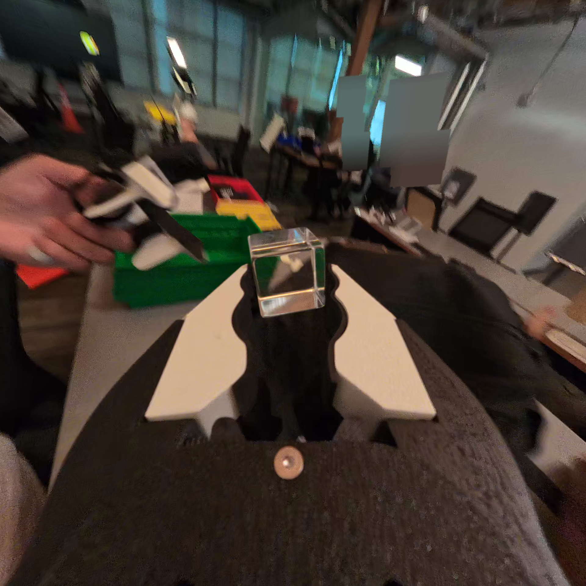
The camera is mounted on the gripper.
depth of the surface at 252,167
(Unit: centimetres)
Approximately 497.7 centimetres.
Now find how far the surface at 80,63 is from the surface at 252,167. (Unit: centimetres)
Approximately 300.3 centimetres.
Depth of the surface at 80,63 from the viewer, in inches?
Approximately 154.6 inches.
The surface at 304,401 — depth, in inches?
Approximately 12.0 inches.
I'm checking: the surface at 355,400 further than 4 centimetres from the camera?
Yes.
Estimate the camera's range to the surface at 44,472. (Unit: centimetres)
Approximately 45.6 centimetres.
